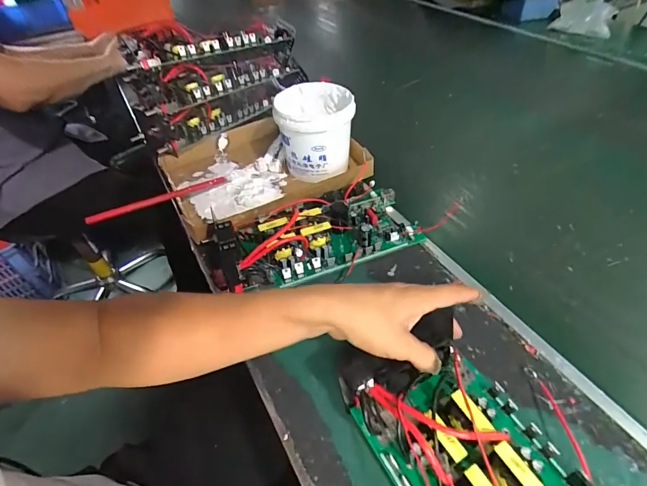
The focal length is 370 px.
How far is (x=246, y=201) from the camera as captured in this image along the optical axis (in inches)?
22.78

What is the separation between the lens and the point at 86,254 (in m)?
1.20

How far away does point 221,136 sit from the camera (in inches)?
26.95

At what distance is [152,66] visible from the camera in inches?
23.02

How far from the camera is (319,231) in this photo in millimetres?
486

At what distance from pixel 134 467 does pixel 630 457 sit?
1.836 ft

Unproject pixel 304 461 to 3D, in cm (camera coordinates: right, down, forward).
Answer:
(-1.7, 20.0, 33.8)

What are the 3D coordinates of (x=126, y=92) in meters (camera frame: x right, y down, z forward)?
(-0.478, -0.365, 0.895)

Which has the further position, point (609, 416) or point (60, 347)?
point (609, 416)

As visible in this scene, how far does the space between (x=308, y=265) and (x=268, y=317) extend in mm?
188

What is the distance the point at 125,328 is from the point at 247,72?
50.5 centimetres

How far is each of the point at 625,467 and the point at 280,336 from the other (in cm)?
31.5

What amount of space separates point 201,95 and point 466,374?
22.78 inches

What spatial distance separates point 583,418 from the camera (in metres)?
0.34

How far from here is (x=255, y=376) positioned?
39.1 centimetres

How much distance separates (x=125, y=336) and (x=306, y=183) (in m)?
0.36

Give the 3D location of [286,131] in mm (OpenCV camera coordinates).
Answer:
(-55, -168, 556)

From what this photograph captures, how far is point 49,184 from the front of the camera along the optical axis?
1.01 m

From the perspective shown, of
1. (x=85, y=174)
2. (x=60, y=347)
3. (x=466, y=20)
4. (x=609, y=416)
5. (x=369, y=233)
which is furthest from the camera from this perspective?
(x=466, y=20)

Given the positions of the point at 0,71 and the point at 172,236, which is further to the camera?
the point at 172,236

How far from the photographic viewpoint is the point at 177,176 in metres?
0.66

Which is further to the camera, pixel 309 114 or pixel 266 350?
pixel 309 114

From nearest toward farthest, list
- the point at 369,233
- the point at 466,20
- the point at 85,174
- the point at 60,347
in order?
the point at 60,347 → the point at 369,233 → the point at 85,174 → the point at 466,20
